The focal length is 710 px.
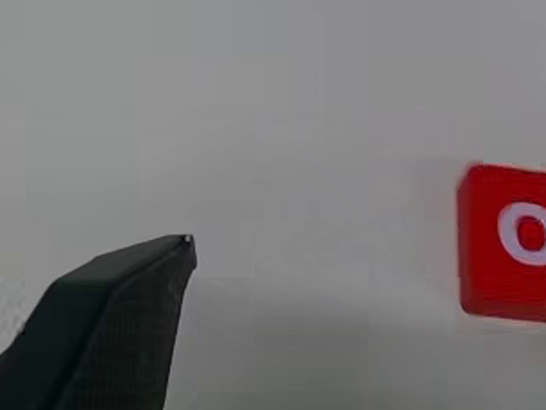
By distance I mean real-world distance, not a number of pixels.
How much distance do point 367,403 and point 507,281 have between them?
3.9 centimetres

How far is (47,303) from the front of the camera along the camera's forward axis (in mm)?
76

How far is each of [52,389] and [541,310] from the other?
10.3 cm

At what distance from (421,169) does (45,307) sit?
10.1 cm

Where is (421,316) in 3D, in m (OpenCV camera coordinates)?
(0.029, 0.022, 0.137)

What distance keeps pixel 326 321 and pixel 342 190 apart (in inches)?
1.24

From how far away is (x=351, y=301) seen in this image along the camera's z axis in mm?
138

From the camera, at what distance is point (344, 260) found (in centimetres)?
14.3

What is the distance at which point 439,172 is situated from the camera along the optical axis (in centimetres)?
15.7

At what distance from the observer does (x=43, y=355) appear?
6.9cm

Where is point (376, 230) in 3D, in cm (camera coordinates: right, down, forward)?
(2.2, 0.5, 14.7)

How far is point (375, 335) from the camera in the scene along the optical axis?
133 mm

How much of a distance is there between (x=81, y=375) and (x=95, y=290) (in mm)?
11

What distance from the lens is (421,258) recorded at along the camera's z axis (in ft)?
0.48

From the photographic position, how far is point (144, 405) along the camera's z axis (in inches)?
3.29

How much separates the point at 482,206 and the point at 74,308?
98mm

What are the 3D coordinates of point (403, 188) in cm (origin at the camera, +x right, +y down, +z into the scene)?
(2.9, -0.4, 15.4)

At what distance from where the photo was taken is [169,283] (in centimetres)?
9.3
